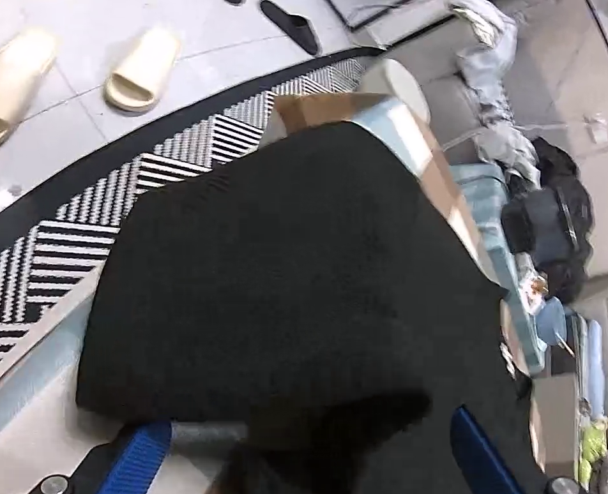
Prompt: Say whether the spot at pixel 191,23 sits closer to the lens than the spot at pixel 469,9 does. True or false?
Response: true

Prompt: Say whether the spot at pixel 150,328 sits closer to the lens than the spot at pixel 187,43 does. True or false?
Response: true

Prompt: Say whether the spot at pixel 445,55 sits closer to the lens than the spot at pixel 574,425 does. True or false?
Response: false

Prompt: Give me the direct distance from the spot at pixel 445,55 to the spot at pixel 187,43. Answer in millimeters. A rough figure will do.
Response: 1200 mm

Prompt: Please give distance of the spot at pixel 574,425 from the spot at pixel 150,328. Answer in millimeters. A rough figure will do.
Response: 1312 mm

